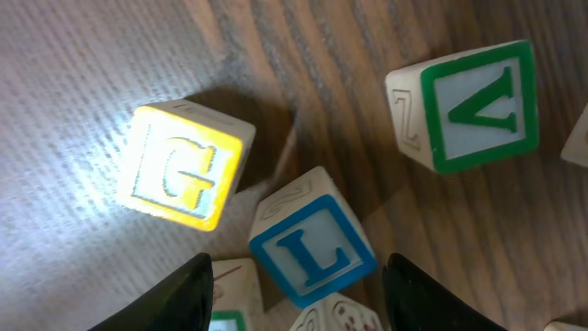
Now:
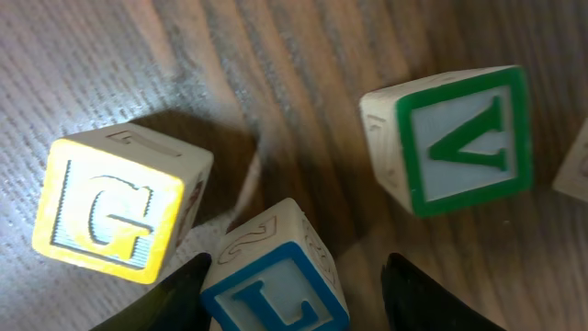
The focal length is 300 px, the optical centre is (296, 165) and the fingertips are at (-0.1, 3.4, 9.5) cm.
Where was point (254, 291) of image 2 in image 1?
[295, 238]
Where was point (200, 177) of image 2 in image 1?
[248, 144]
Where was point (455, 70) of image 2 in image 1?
[470, 48]
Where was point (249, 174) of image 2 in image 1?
[286, 145]
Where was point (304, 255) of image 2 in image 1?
[338, 207]
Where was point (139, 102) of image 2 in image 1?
[191, 81]
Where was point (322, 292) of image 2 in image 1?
[353, 240]
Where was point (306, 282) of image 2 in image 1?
[339, 230]
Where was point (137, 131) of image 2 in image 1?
[192, 105]
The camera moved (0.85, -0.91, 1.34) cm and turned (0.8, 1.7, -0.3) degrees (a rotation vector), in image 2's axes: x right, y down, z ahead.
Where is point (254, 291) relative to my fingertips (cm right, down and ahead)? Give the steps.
In image 1: (295, 238)
Lens distortion: small
Corrected for the turn = (295, 238) rotated by (-0.8, -1.7, 0.3) degrees = (286, 242)
Disparity in y = 242 - 291 = -49 px
Pixels from centre = 242 - 165 = 77 px
Depth = (focal length × move down - pixels from centre × move ahead) / disparity = (300 × (-0.91) - 77 × 1.34) / (-49) = (-273 - 103.18) / (-49) = -376.18 / (-49) = 7.7 cm
Right of the camera = (x - centre x) × depth / focal length = (254 - 296) × 7.7 / 300 = -1.1 cm
Down from the camera = (y - centre y) × depth / focal length = (291 - 165) × 7.7 / 300 = 3.2 cm
From the fingertips = (right, down, depth) - fingertips = (-1.1, 3.2, 7.7) - (-0.1, 3.4, 9.5) = (-1.0, -0.2, -1.8) cm
Would the fingertips close on that exact spot? yes
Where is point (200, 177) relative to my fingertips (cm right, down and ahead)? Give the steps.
In image 1: (248, 144)
Lens distortion: small
Corrected for the turn = (248, 144) rotated by (-0.8, -1.7, 0.3) degrees = (239, 148)
Disparity in x = 239 - 200 = 39 px
Pixels from centre = 239 - 296 = -57 px
Depth = (focal length × move right - pixels from centre × move ahead) / disparity = (300 × 0.85 - (-57) × 1.34) / 39 = (255 - (-76.38)) / 39 = 331.38 / 39 = 8.5 cm
Right of the camera = (x - centre x) × depth / focal length = (200 - 296) × 8.5 / 300 = -2.7 cm
Down from the camera = (y - centre y) × depth / focal length = (177 - 165) × 8.5 / 300 = 0.3 cm
From the fingertips = (right, down, depth) - fingertips = (-2.7, 0.3, 8.5) - (-0.1, 3.4, 9.5) = (-2.6, -3.1, -1.0) cm
Would the fingertips close on that exact spot? no
